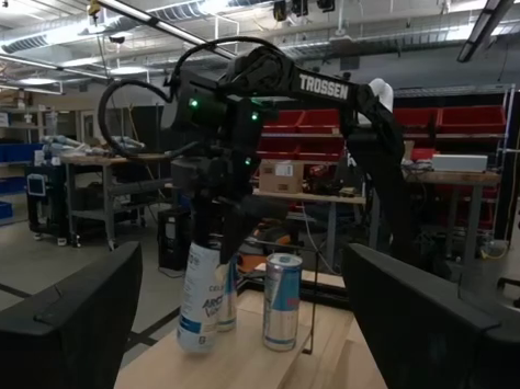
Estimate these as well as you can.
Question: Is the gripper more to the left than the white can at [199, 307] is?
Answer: no

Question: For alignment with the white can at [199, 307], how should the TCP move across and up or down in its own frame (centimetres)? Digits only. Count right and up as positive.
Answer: (-3.9, -24.2)

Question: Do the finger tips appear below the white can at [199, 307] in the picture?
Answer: no

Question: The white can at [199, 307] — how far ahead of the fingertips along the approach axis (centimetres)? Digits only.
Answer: 30.3

